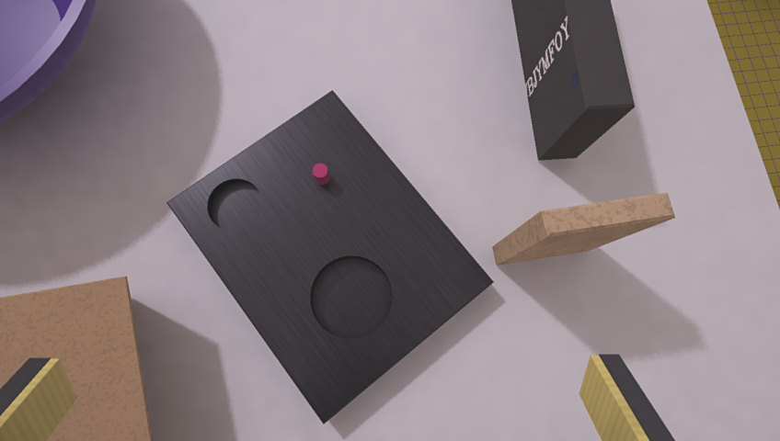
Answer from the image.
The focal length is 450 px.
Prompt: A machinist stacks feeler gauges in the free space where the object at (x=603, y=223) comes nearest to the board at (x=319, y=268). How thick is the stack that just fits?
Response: ~0.007 m

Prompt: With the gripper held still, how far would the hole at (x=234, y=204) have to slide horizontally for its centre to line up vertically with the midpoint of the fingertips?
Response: ~0.069 m

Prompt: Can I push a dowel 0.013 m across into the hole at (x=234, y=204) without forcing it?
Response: Yep

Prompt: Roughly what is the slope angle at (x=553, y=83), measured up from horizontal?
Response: ~90 deg

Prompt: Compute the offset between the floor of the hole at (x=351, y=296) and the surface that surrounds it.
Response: ~0.007 m

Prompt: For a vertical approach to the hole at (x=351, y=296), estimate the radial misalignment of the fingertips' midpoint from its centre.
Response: ~0.021 m

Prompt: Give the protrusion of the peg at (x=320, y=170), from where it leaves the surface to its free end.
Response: ~0.008 m

